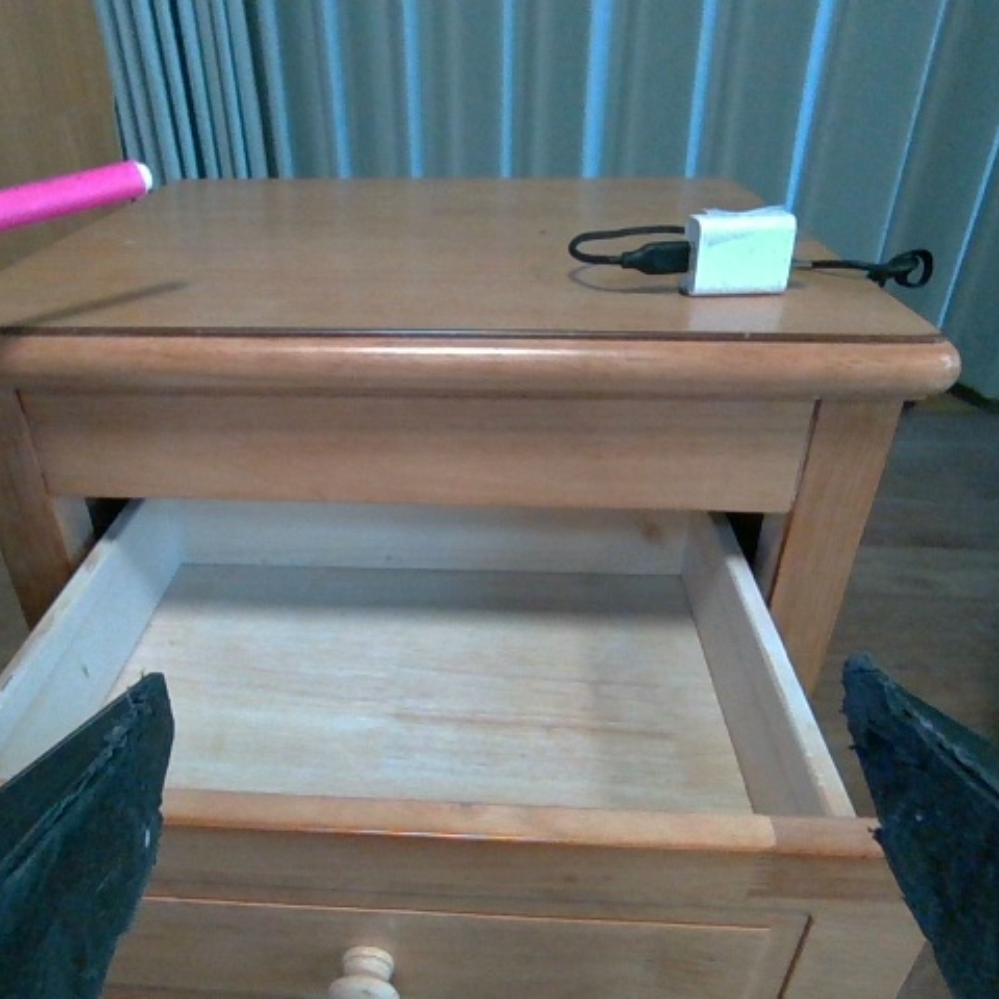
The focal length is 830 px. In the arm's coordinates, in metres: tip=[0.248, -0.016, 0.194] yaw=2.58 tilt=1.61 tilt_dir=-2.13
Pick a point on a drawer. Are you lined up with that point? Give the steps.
Drawer: pixel (429, 698)
Going straight down, the gripper lands: below the picture
Offset right in the picture ≈ -0.018 m
Offset up in the picture ≈ 0.269 m
Picture right, in the arm's axes = (cos(yaw), sin(yaw)) = (cos(2.58), sin(2.58)) = (-0.846, 0.533)
Picture up, in the arm's axes = (-sin(yaw), cos(yaw)) = (-0.533, -0.846)
Move = offset right × picture right + offset up × picture up = -0.018 × (-0.846, 0.533) + 0.269 × (-0.533, -0.846) = (-0.128, -0.237) m
Goal = tip + move = (0.248, -0.016) + (-0.128, -0.237) = (0.120, -0.253) m
Distance to move = √((-0.128)² + (-0.237)²) = 0.269 m
Lined up (within 0.02 m)? 0.269 ≥ 0.02, so no
